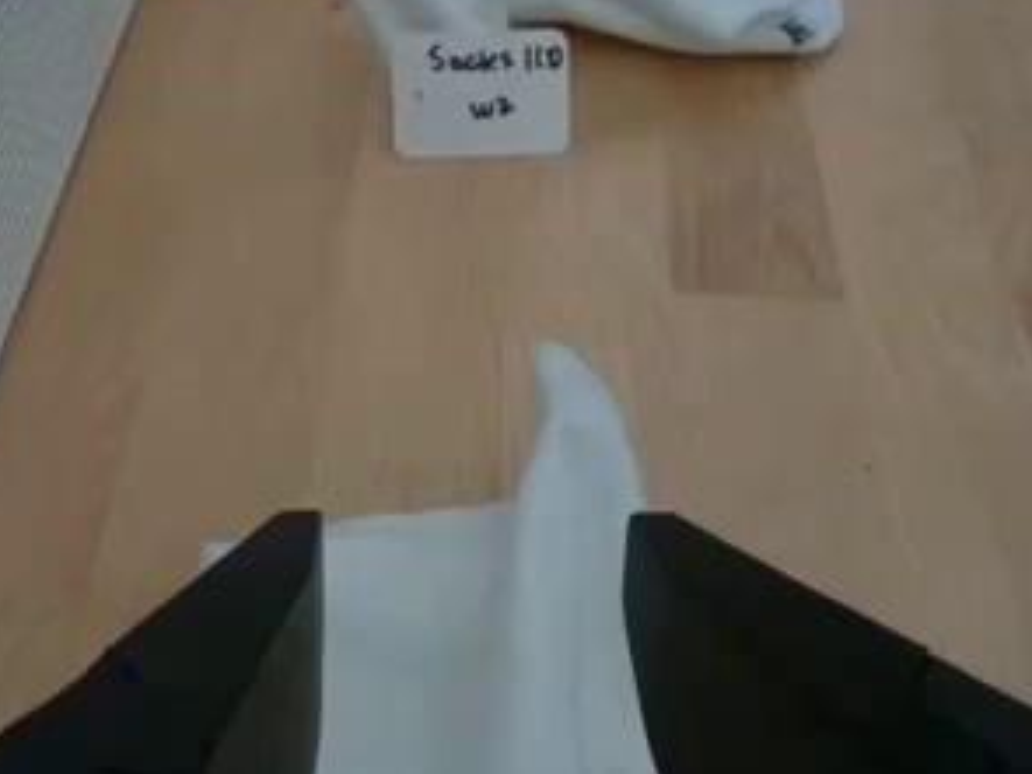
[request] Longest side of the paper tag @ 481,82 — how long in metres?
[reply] 0.049 m.
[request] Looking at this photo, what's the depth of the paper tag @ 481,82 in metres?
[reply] 0.317 m.
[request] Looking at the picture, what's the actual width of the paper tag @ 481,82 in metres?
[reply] 0.035 m.
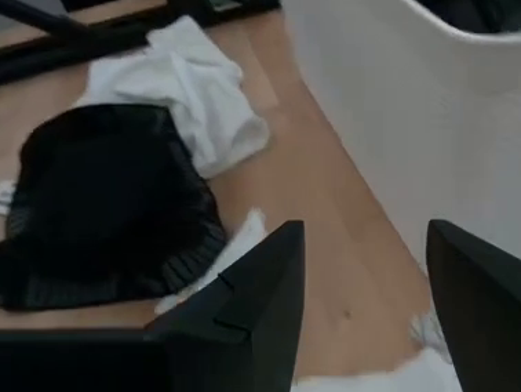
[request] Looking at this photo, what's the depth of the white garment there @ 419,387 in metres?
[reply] 0.262 m.
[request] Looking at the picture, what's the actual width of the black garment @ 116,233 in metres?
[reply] 0.191 m.
